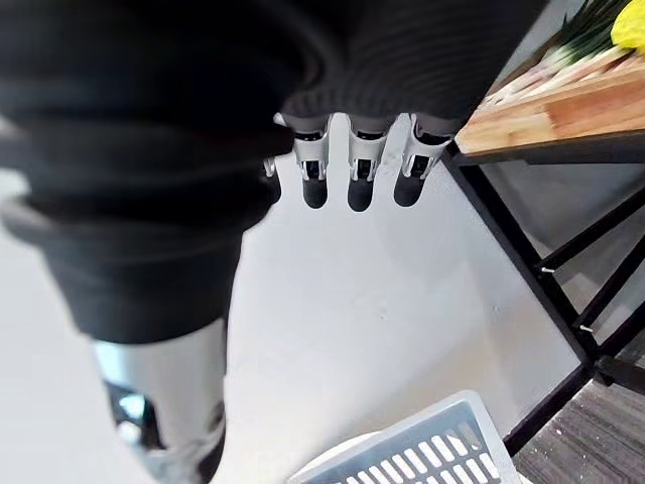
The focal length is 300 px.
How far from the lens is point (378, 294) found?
1.947 ft

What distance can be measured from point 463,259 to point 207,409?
0.623 meters

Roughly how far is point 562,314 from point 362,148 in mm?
723

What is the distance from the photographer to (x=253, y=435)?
0.561 meters

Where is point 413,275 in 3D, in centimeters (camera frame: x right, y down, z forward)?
(19.6, 4.4, 60.5)

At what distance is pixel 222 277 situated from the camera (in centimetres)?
6.9

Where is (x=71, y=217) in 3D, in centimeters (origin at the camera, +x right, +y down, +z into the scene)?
(-3.9, -0.6, 4.9)

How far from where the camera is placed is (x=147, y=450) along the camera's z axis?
9.6 cm

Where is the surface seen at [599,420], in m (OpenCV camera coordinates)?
(0.563, 0.332, 0.593)

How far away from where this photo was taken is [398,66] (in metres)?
0.063

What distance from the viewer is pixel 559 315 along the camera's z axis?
0.649 metres

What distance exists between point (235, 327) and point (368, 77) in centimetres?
53.8

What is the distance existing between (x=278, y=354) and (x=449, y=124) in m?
0.529

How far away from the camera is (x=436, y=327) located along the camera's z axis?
2.017 feet

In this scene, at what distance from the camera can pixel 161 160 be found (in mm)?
47

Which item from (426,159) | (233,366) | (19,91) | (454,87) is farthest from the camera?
(233,366)

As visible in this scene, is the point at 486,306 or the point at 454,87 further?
the point at 486,306

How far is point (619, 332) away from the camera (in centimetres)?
65.7

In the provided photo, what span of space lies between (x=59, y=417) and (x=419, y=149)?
669mm

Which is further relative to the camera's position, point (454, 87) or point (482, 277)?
point (482, 277)

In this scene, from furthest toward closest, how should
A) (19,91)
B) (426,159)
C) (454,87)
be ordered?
(426,159) → (454,87) → (19,91)

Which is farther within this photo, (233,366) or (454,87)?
(233,366)

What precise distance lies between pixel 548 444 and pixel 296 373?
0.531 m
